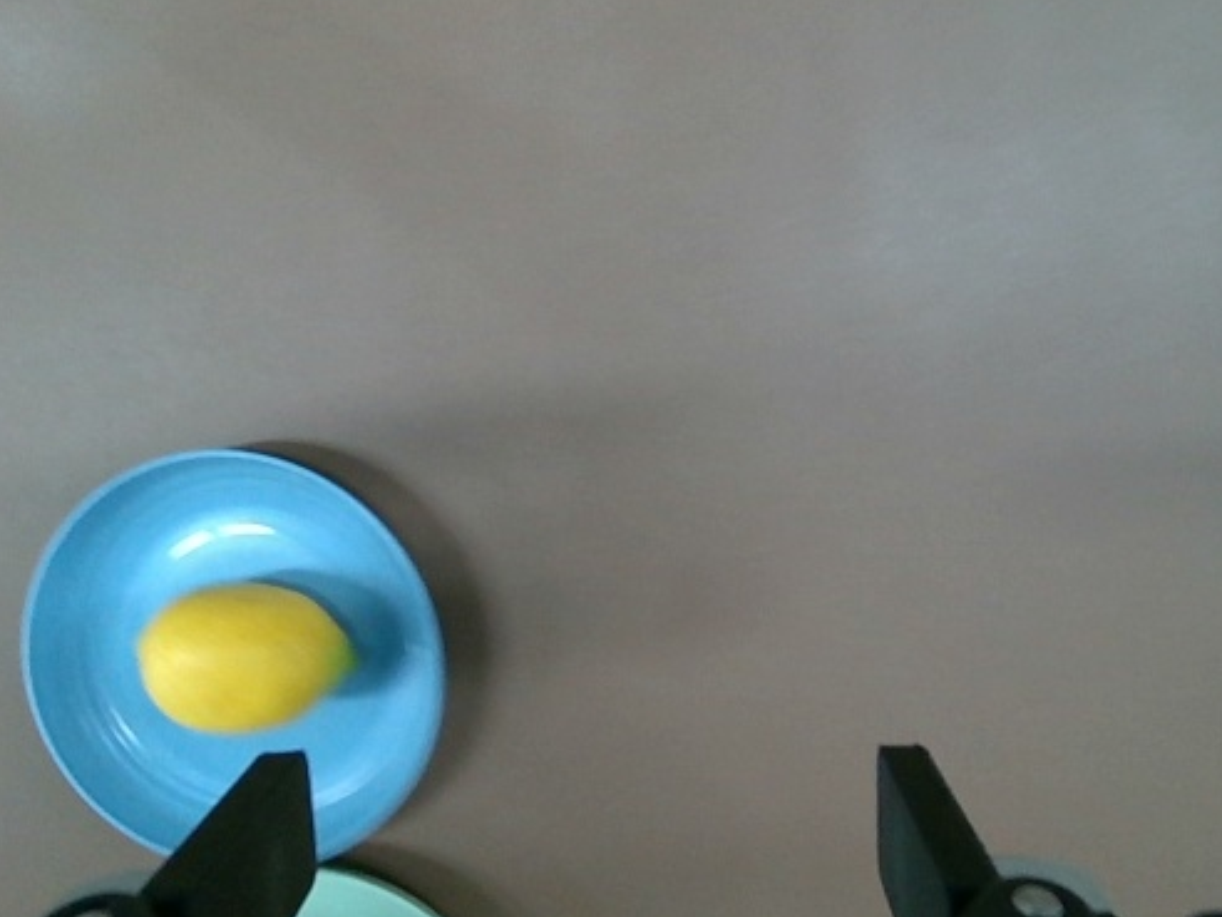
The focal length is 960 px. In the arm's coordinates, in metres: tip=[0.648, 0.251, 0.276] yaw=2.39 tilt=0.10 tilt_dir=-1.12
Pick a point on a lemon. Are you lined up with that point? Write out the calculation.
Lemon: at (242, 657)
Spot straight below the gripper: (690, 495)
Error right in the image ≈ -0.185 m
Error up in the image ≈ -0.060 m
Image right, in the arm's axes = (cos(yaw), sin(yaw)) = (cos(2.39), sin(2.39)) = (-0.731, 0.683)
Image up, in the arm's axes = (-sin(yaw), cos(yaw)) = (-0.683, -0.731)
Move = error right · image right + error up · image up = -0.185 · (-0.731, 0.683) + (-0.060) · (-0.683, -0.731) = (0.176, -0.082) m
Goal = tip + move = (0.648, 0.251) + (0.176, -0.082) = (0.824, 0.169) m
Distance to move = √(0.176² + (-0.082)²) = 0.194 m
Lined up (within 0.02 m)? 0.194 ≥ 0.02, so no
